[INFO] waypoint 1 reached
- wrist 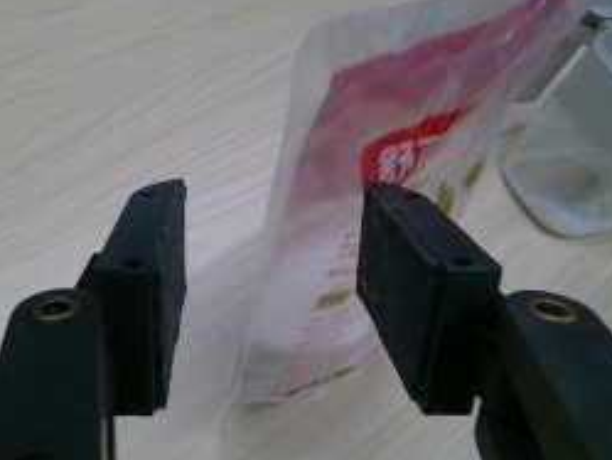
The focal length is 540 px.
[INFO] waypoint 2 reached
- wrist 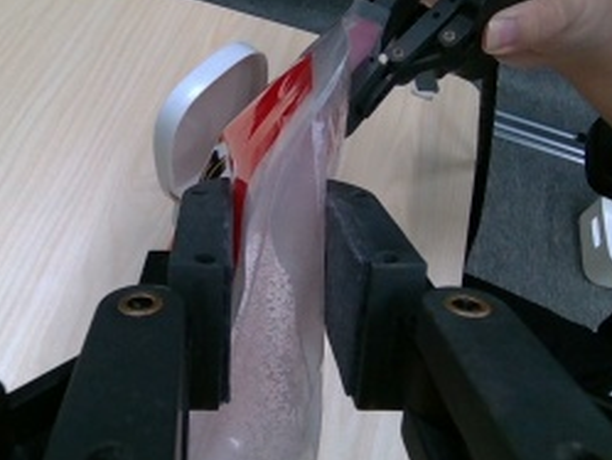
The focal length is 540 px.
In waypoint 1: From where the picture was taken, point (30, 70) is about 35.3 cm away.
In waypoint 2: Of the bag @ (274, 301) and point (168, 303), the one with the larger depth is the bag @ (274, 301).
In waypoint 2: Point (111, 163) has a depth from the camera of 41.0 cm.
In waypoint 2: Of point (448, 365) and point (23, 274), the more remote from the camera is point (23, 274).
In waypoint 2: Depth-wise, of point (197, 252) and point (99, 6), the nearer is point (197, 252).
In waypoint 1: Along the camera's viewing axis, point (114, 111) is 34.6 cm out.
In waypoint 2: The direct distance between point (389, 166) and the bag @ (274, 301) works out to 37.6 cm.
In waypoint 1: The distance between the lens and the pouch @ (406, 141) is 12.2 cm.
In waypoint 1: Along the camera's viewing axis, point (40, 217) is 28.6 cm out.
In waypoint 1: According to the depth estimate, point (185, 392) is 24.9 cm from the camera.
